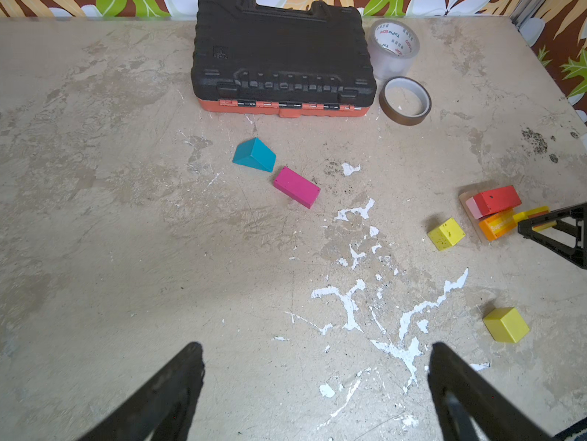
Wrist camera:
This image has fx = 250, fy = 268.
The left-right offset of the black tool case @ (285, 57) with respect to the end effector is 4.0 cm to the left.
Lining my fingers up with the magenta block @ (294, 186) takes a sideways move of 2.6 cm to the left.
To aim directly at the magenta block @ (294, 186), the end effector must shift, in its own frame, down.
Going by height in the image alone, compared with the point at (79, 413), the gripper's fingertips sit higher.
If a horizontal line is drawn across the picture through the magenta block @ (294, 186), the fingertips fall below it.
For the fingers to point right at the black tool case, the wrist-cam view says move up.
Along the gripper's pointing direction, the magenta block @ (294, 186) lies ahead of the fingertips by 26.0 cm.
